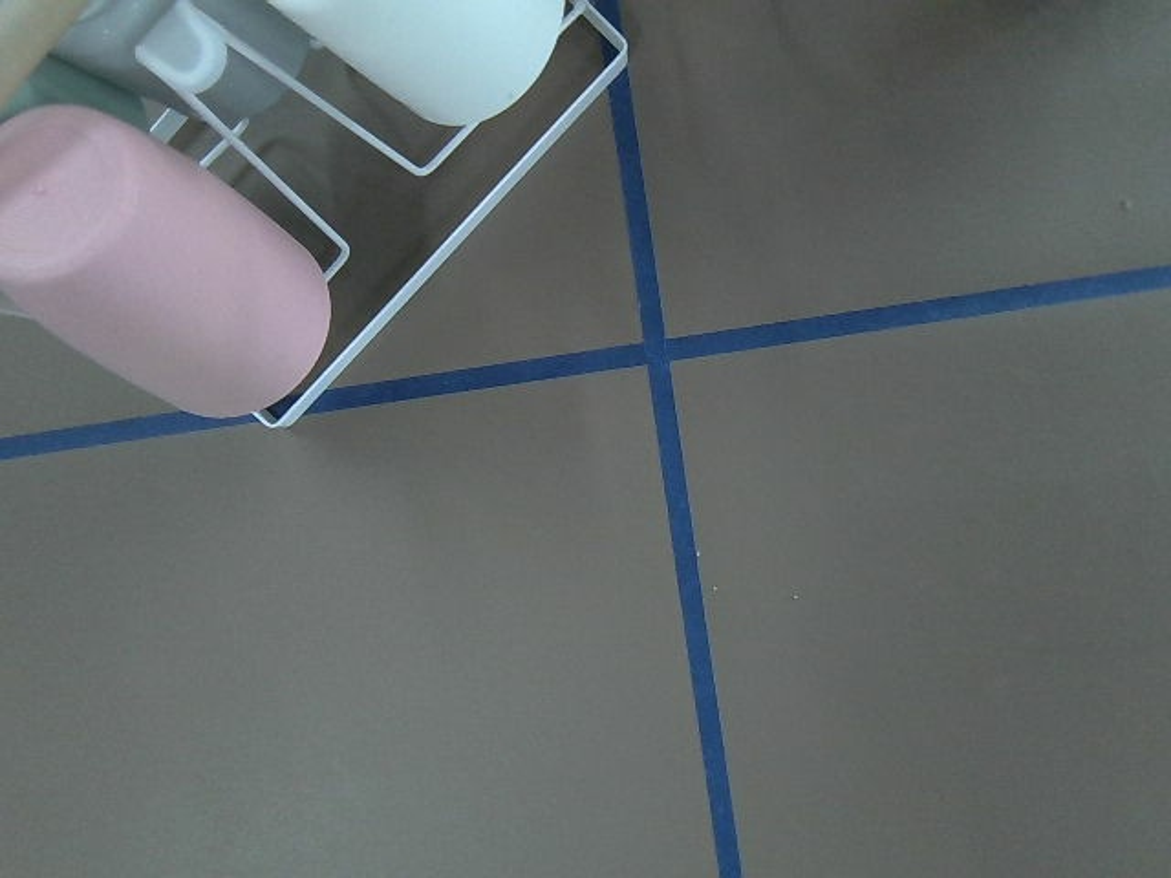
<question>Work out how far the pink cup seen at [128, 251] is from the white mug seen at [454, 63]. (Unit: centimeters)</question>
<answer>11.1 centimetres</answer>
